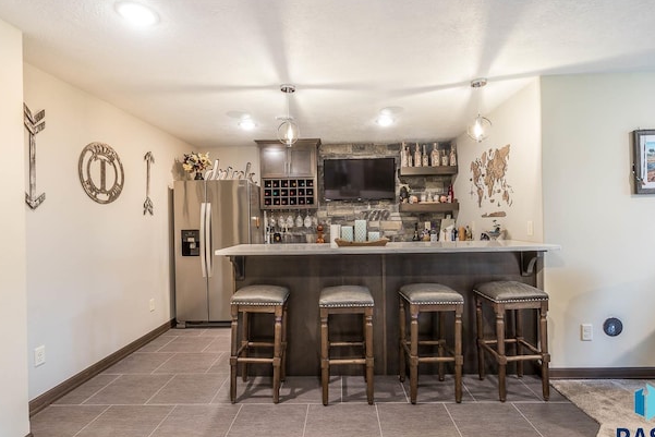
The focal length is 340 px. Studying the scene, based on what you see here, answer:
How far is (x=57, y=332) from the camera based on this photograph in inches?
100

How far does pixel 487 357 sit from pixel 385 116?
246cm

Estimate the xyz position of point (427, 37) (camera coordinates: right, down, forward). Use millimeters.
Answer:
(611, -1101, 2051)

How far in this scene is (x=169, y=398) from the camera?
2477mm

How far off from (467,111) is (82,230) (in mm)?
3709

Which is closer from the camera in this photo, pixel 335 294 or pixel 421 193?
pixel 335 294

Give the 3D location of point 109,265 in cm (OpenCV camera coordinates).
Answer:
(-198, 43, 312)

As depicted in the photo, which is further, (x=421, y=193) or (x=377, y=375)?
(x=421, y=193)

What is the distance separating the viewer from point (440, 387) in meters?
2.53

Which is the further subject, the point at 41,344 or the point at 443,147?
the point at 443,147

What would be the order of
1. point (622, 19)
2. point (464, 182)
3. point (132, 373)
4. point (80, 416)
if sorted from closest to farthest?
point (622, 19)
point (80, 416)
point (132, 373)
point (464, 182)

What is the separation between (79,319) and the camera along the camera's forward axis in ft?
9.03

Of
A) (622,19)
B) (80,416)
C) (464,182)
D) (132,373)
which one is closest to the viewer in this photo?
(622,19)

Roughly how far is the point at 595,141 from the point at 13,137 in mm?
3895

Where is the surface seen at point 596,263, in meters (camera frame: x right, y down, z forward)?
(2.10, 0.35, 2.60)

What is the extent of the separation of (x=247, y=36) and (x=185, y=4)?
38 cm

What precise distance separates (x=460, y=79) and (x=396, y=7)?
1121mm

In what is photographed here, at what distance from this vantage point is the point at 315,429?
2.04m

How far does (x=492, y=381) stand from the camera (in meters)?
2.59

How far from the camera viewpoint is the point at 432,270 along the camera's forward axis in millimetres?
2727

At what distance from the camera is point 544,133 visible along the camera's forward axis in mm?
2635

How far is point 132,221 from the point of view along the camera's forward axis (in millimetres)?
3488

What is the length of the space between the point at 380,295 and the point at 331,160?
8.64ft
